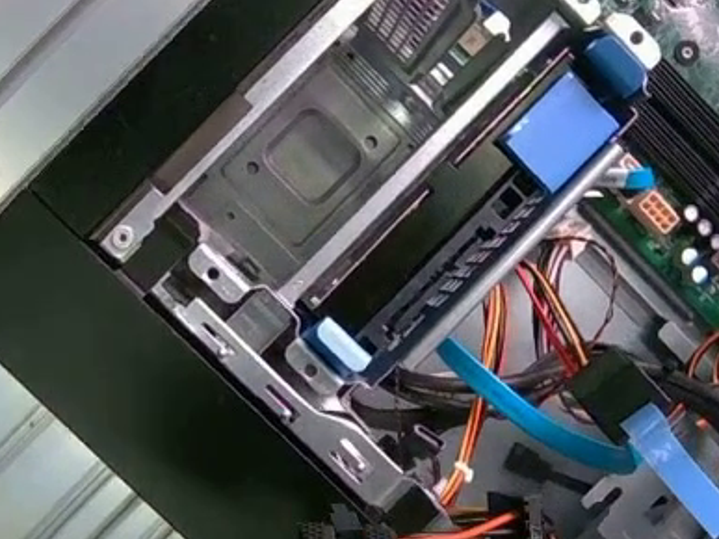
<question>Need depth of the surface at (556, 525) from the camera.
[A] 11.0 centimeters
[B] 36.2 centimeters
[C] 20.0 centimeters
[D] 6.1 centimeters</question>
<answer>B</answer>
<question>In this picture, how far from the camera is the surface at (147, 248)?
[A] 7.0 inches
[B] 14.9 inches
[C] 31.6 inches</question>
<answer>A</answer>
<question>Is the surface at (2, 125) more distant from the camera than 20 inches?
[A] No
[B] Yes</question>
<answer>A</answer>
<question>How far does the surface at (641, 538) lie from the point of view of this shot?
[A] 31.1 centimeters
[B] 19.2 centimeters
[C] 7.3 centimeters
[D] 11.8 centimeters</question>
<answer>A</answer>
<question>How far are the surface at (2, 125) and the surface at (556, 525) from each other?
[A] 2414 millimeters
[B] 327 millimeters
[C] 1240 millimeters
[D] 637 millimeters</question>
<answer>B</answer>
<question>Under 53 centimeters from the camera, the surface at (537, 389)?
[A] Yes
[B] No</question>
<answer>A</answer>
